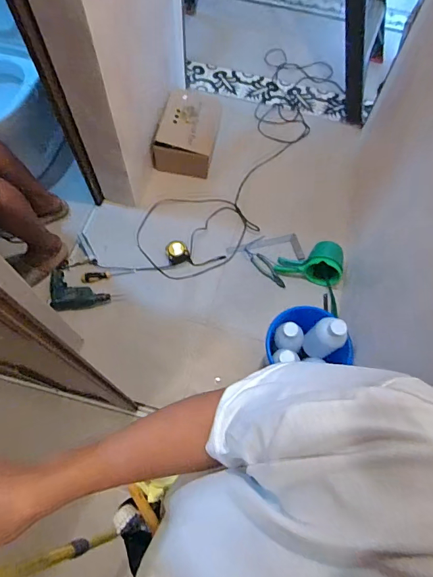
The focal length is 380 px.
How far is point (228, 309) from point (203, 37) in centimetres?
158.7

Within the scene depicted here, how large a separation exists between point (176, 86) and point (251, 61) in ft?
2.02

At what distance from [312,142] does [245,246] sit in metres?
0.71

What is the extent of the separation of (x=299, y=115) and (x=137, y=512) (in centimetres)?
185.2

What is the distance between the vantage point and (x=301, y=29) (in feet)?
7.24

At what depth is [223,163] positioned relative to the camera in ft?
5.52

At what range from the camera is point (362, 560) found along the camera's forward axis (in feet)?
0.56

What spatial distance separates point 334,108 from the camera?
1.93 m

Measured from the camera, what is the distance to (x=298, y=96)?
1.98 m

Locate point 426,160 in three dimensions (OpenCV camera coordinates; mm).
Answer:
(481, -294, 874)

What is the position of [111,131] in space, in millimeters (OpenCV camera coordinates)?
(-351, -528, 1280)

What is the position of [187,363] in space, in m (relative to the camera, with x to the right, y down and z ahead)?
(-0.111, 0.283, 1.451)

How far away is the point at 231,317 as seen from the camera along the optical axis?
4.841 ft

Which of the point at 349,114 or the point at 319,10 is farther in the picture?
the point at 319,10

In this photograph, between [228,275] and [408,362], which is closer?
[408,362]

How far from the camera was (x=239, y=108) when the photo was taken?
1881 millimetres

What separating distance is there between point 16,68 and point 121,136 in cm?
53.9

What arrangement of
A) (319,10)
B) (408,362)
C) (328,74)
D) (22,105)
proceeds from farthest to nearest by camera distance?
(319,10)
(328,74)
(22,105)
(408,362)

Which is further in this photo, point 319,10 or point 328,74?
point 319,10

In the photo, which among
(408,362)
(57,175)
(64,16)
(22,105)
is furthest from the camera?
(57,175)

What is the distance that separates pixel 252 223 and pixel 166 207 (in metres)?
0.37

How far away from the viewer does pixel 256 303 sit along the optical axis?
4.877 feet

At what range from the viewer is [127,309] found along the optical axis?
1.45 m
